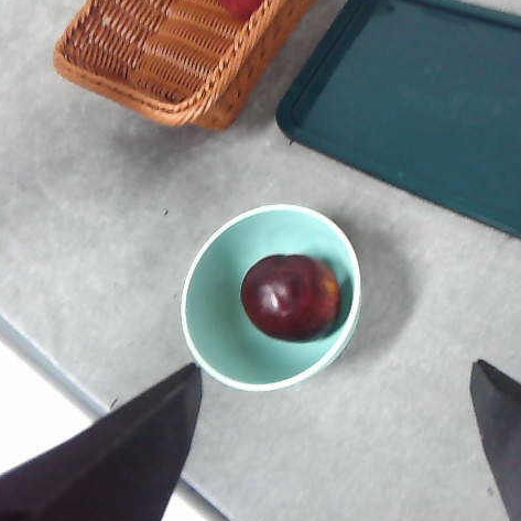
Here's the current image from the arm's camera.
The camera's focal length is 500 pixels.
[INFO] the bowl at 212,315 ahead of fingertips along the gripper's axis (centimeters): 20.0
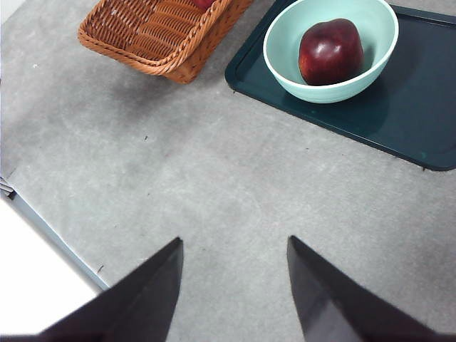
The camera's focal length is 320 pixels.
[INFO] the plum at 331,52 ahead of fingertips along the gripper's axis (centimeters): 20.7
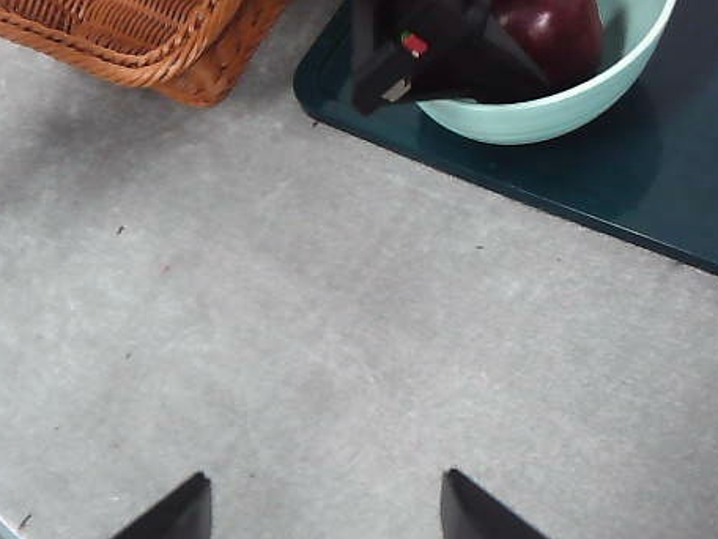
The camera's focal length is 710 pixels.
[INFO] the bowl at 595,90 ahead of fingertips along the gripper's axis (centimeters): 17.7
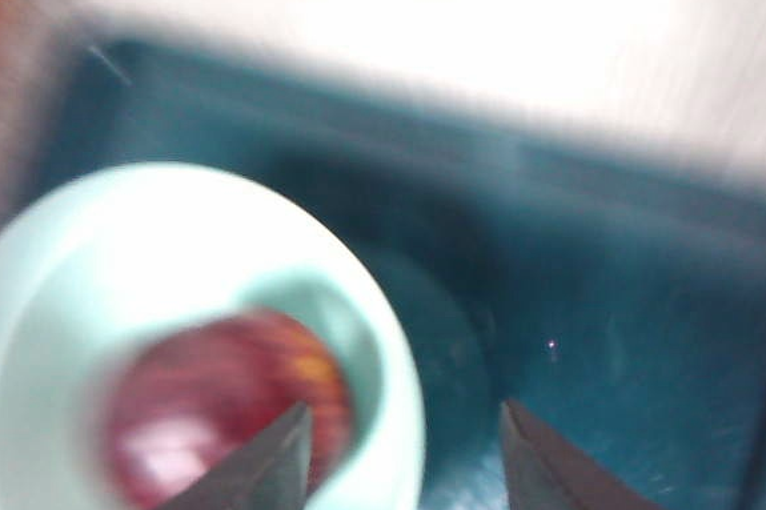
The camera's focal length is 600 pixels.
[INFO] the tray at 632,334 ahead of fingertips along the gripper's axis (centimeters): 5.7
